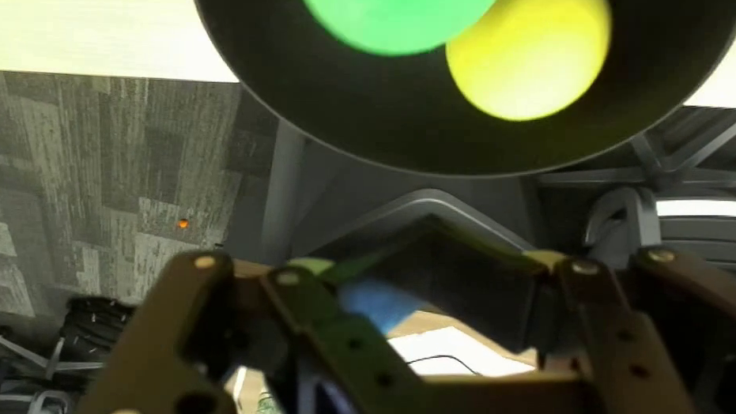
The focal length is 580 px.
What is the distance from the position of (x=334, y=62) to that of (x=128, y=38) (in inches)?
4.81

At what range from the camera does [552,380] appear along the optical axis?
0.10 m

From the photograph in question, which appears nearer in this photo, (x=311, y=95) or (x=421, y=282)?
(x=421, y=282)

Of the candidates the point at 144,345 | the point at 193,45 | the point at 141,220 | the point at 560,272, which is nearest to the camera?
the point at 144,345

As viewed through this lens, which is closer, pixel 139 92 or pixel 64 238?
pixel 139 92

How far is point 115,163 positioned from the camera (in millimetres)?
1504

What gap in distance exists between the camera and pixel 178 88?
128.6cm

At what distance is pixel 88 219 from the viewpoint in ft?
5.64

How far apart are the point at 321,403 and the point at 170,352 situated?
26 millimetres

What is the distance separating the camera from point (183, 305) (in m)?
0.11

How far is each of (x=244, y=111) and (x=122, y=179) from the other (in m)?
0.49

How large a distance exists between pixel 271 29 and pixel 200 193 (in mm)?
1390

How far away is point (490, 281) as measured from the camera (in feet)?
0.46

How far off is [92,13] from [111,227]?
160.5 centimetres

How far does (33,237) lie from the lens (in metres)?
1.83

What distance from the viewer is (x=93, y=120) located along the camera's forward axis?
4.563 ft

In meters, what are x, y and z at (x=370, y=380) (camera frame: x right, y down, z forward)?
(0.000, 0.025, 0.084)

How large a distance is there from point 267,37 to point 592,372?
0.587 feet

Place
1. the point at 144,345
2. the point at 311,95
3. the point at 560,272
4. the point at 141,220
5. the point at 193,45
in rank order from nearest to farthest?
1. the point at 144,345
2. the point at 560,272
3. the point at 311,95
4. the point at 193,45
5. the point at 141,220

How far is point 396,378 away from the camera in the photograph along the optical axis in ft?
0.28

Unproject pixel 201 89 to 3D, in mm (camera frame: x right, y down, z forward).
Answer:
(-370, -261, 1278)

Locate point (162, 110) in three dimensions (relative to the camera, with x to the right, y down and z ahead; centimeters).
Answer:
(-48.2, -22.7, 133.8)
